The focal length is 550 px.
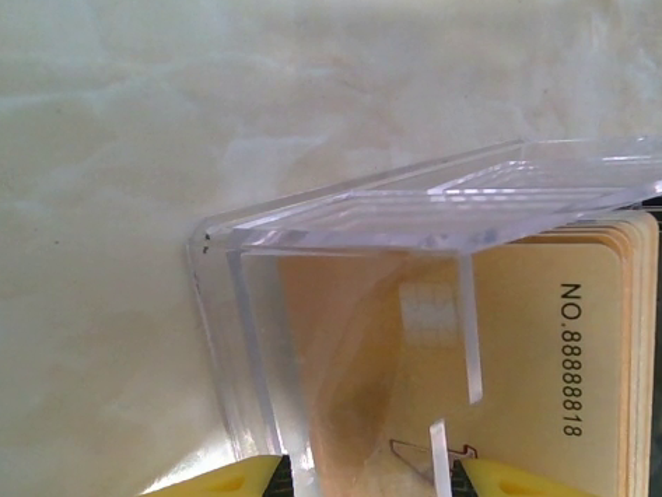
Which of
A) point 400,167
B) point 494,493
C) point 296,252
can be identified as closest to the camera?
point 494,493

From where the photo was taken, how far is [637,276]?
7.4 centimetres

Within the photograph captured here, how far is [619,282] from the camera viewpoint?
0.07 meters

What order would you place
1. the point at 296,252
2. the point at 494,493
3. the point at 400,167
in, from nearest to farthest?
the point at 494,493 < the point at 296,252 < the point at 400,167

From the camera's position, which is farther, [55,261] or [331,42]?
[331,42]

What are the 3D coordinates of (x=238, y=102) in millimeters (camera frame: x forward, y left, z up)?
(98, 16, 25)

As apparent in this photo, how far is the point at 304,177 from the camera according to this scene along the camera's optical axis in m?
0.11

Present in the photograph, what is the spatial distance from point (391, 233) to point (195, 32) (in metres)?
0.05

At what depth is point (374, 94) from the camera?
115 millimetres

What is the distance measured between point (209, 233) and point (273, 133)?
0.02m

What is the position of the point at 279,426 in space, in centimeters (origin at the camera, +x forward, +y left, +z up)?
(11.0, 1.0, -3.6)

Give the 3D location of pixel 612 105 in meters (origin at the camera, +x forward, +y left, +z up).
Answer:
(0.169, -0.088, 0.045)

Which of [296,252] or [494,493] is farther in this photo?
[296,252]

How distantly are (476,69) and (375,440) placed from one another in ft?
0.29

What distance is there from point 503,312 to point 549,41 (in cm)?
10.0

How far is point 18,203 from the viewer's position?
80 mm

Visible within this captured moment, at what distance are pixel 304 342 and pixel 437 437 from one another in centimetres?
3.0

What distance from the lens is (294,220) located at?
0.332 feet

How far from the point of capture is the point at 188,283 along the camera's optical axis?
0.10 metres

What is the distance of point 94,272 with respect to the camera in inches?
3.43

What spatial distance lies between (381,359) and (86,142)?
5.6cm

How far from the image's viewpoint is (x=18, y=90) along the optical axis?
0.259 feet
